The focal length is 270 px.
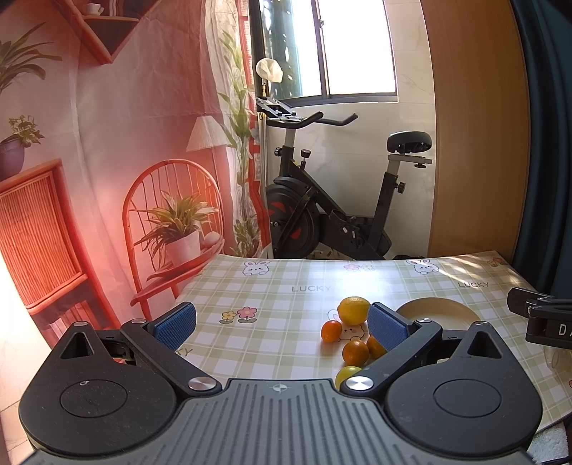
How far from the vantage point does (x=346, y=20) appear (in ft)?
3.896

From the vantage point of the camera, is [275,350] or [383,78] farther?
[383,78]

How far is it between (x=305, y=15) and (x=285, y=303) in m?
1.783

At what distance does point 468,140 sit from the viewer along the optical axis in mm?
585

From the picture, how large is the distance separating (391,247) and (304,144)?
819 mm

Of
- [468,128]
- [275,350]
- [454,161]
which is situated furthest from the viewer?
[454,161]

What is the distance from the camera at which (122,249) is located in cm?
62.4

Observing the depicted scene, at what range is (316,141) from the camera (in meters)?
1.537

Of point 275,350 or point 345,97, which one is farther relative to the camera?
point 345,97

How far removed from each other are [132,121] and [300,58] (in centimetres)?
136.0

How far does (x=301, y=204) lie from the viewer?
4.537ft

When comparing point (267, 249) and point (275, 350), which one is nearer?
point (275, 350)

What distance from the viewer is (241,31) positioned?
0.976 meters

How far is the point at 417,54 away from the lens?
980 mm

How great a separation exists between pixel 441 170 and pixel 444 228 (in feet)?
0.606

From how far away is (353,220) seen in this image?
110.4 cm

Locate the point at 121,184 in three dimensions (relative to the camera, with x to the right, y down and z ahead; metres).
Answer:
(-0.413, -0.149, 0.596)

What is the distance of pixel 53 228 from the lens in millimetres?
432

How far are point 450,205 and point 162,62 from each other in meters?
0.997

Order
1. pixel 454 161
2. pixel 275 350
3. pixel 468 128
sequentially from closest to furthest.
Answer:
pixel 275 350
pixel 468 128
pixel 454 161

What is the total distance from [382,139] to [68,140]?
1.389 m

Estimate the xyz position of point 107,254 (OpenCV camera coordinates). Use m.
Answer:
(-0.441, 0.033, 0.579)

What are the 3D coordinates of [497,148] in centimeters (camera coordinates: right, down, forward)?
(61.4, -26.2, 53.5)
